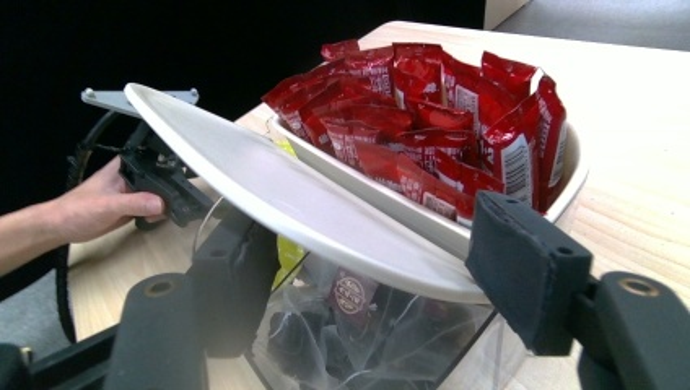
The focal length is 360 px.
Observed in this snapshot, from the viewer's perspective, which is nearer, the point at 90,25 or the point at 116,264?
the point at 116,264

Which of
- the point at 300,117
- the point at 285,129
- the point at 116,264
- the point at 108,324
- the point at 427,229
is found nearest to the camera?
the point at 427,229

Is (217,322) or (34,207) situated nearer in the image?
(217,322)

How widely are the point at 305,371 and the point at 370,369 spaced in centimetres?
3.0

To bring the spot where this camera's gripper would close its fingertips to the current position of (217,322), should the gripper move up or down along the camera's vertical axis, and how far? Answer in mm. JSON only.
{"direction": "down", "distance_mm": 20}

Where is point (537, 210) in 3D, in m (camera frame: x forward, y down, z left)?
(0.144, 0.006, -0.079)

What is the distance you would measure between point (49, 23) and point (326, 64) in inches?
33.36

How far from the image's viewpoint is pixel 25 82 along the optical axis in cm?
74.4

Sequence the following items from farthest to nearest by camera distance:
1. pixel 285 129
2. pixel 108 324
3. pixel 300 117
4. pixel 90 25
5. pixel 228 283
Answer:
pixel 90 25, pixel 108 324, pixel 285 129, pixel 300 117, pixel 228 283

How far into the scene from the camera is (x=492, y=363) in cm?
14.9

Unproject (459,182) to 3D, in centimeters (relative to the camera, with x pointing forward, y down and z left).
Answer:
(12.3, -0.4, -4.0)

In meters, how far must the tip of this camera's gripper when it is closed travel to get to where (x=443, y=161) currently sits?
0.035

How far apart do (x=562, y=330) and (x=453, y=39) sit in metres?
0.514

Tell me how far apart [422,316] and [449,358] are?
0.060 ft

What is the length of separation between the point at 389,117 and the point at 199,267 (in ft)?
0.345

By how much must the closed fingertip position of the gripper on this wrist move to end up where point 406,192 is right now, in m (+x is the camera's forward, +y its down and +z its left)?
(0.024, -0.007, -0.015)

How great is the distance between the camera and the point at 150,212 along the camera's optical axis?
1.037ft

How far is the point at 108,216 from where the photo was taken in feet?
1.057

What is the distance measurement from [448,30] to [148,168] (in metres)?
0.454

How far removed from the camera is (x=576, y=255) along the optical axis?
65mm

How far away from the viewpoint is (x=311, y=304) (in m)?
0.168

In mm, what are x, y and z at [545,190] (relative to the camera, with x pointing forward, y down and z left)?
(144, -1, -82)

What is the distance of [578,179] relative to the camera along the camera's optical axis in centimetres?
12.0

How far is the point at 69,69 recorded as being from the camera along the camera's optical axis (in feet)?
2.538

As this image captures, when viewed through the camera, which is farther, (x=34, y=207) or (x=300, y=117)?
(x=34, y=207)

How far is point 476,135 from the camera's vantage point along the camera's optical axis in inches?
5.39

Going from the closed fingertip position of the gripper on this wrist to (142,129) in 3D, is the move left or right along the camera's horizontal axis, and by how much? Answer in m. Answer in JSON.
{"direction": "left", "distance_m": 0.187}
